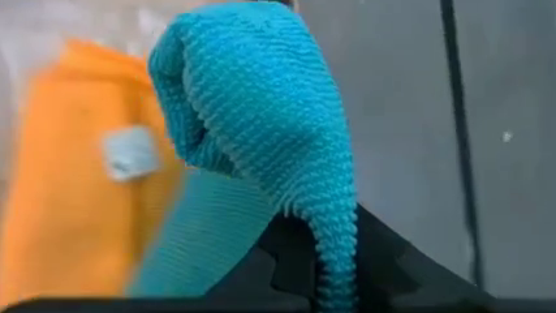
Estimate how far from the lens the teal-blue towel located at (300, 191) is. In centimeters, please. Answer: 8.8
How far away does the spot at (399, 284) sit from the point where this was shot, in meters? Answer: 0.062
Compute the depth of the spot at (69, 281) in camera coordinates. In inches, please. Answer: 6.6
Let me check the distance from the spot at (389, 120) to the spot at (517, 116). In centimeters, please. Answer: 74.3
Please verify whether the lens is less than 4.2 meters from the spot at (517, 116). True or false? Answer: true
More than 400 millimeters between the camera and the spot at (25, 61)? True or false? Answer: false
